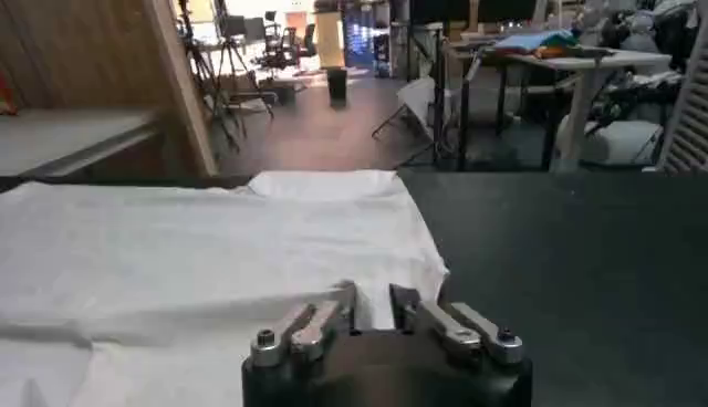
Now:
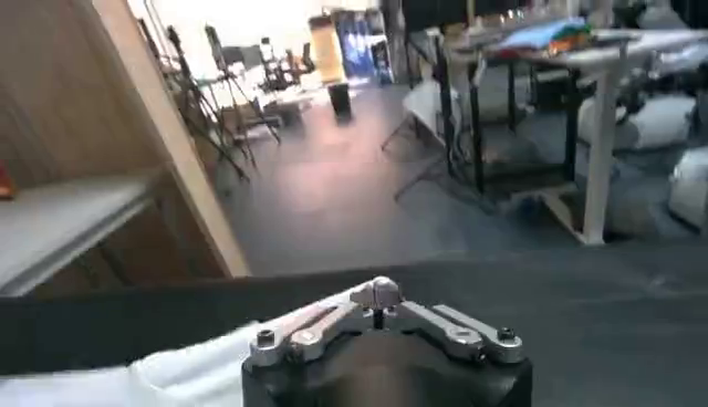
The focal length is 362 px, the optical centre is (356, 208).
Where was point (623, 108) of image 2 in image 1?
[595, 122]
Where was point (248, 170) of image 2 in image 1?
[239, 140]
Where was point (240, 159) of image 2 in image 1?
[232, 128]
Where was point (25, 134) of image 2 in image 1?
[32, 58]
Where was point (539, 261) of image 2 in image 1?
[487, 174]
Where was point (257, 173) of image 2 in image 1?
[247, 143]
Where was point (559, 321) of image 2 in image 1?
[492, 202]
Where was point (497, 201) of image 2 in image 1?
hidden
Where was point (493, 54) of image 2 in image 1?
[487, 53]
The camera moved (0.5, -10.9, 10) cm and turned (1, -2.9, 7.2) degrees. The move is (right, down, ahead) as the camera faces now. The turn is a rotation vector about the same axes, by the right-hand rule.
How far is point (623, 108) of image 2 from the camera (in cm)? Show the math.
Match in image 1: (595, 122)
Lens distortion: small
With the camera's turn undone = (595, 122) rotated by (-1, 2.9, -7.2) degrees = (608, 94)
Shift in x = 608 - 623 = -15 px
Pixels from centre = 608 - 356 = 252 px
Depth = (focal length * move right - pixels from centre * move ahead) / shift = (362 * 0.5 - 252 * 10) / (-15) = (181 - 2520) / (-15) = -2339 / (-15) = 155.9 cm
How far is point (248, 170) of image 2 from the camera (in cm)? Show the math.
Match in image 1: (239, 140)
Lens distortion: small
With the camera's turn undone = (239, 140) rotated by (-1, 2.9, -7.2) degrees = (252, 161)
Shift in y = 161 - 170 = -9 px, too small to triangulate
Depth ≈ 372.2 cm
